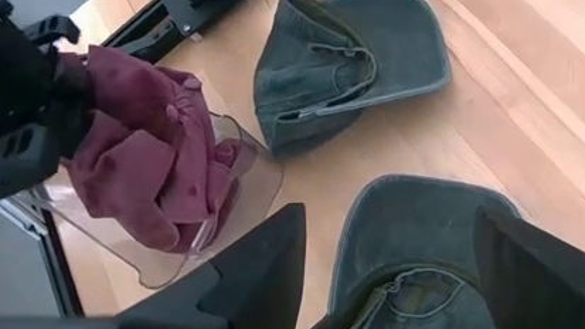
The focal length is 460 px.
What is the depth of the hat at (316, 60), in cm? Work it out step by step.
Actual size ≈ 21.8 cm
Edges: (253, 90), (429, 8)
Size in pixels = √((429 − 253)² + (90 − 8)²) = 194 px
Distance = focal length × actual size ÷ size in pixels = 460 × 21.8 ÷ 194 = 51.7 cm
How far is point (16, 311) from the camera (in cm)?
59.8
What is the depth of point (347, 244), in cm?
40.6
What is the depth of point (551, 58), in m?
0.454
